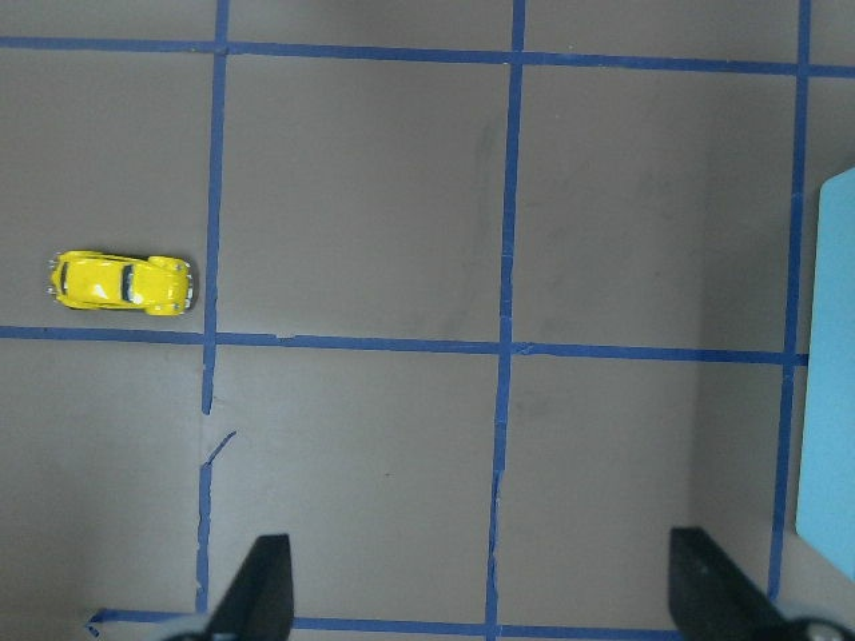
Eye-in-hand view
Am I, at my fingertips, closer than 80cm to the yellow beetle car?
Yes
